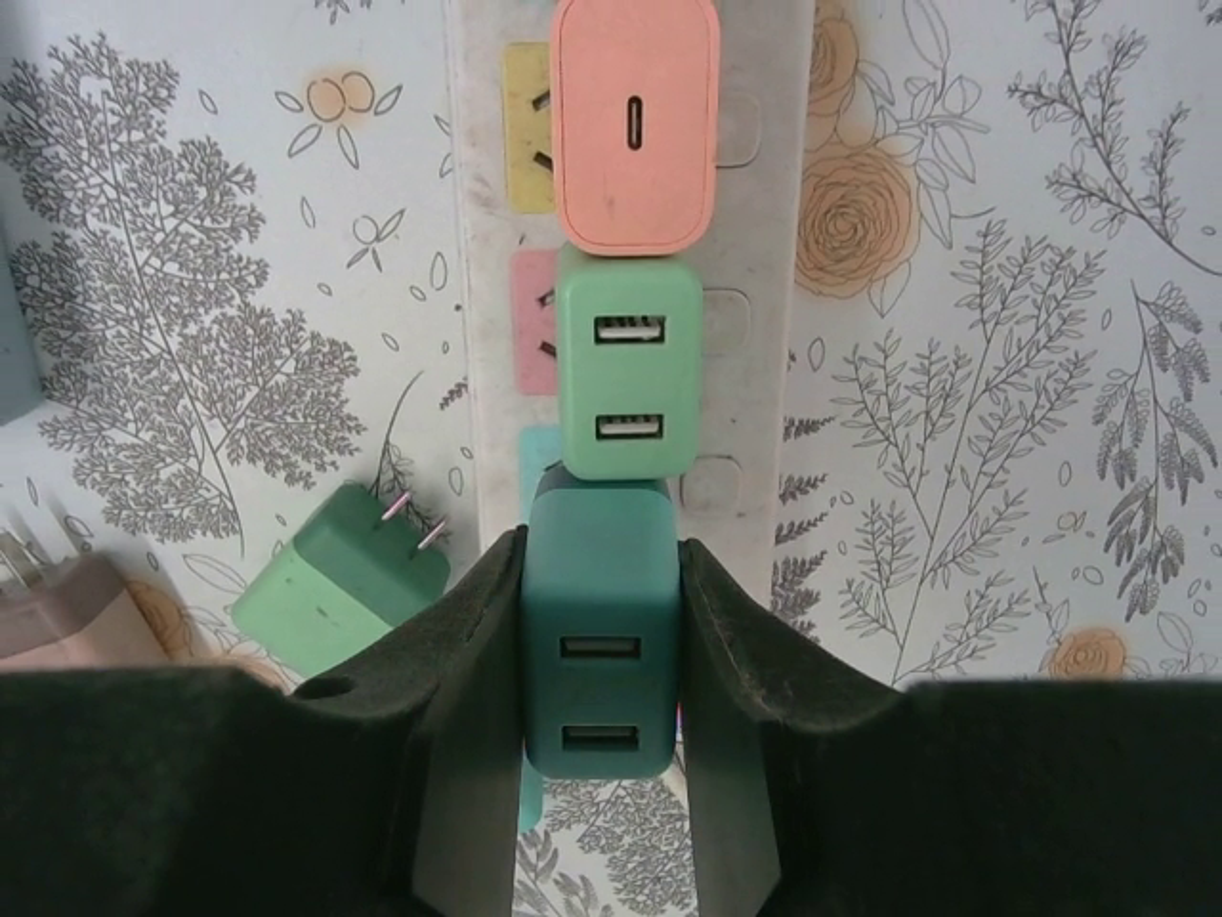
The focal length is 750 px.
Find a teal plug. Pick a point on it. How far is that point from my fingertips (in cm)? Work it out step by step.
Where the fingertips would meet: pixel (606, 552), depth ≈ 14.9 cm
Teal plug: pixel (600, 577), depth ≈ 11.8 cm
Ahead = object depth − fingertip depth = 11.8 − 14.9 = -3.1 cm
Right of the fingertips ≈ -0.1 cm
Down from the fingertips ≈ 0.0 cm
Total distance = √(ahead² + right² + down²) = √((-3.1)² + (-0.1)² + 0.0²) = 3.1 cm
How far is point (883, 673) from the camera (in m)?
0.252
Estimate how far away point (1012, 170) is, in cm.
19.8
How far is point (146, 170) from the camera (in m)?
0.187
